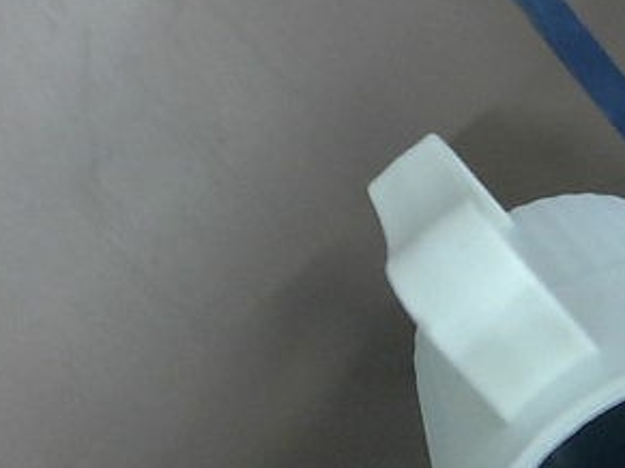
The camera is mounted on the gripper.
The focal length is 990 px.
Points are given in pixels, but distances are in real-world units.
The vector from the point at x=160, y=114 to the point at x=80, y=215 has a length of thirty-eight millimetres.
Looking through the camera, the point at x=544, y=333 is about one hundred forty-three millimetres away.
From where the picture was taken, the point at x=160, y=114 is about two hundred seventy-two millimetres away.
